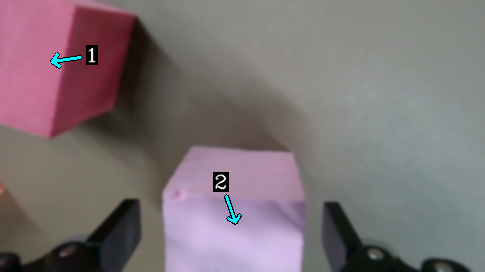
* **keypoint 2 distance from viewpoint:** 12.4 cm.
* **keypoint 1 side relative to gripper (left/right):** Left.
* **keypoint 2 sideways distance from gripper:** Right by 0.4 cm.
